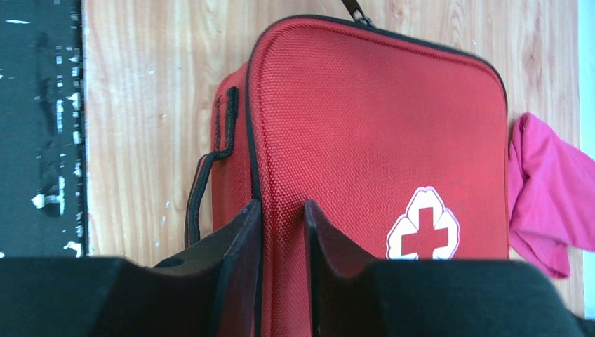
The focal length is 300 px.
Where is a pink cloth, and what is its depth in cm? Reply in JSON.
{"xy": [550, 168], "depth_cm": 40.9}
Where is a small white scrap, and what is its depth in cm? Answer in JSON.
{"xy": [75, 246], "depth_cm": 18.4}
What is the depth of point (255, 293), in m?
0.123
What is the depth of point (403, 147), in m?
0.177
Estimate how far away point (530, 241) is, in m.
0.410
